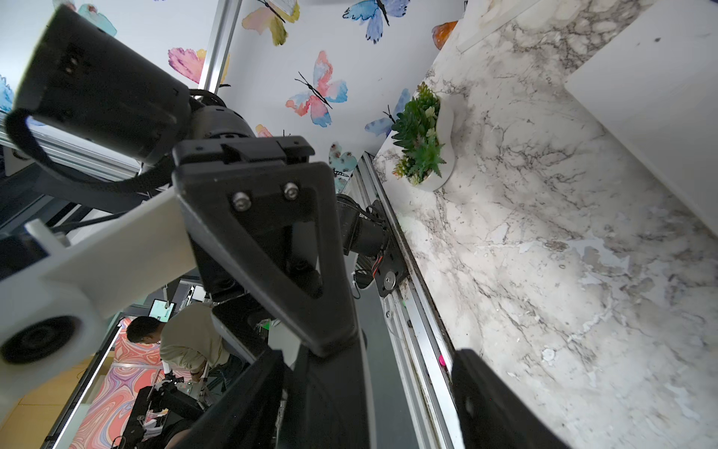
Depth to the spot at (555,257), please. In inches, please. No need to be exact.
About 9 inches from the camera.

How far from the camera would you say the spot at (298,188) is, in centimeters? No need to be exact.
Its depth is about 10 centimeters.

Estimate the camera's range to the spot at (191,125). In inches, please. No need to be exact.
Somewhere near 6 inches.

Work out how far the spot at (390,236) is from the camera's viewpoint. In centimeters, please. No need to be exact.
About 46 centimeters from the camera.

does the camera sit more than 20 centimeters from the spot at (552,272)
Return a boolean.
true

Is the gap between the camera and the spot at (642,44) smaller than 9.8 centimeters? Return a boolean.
false

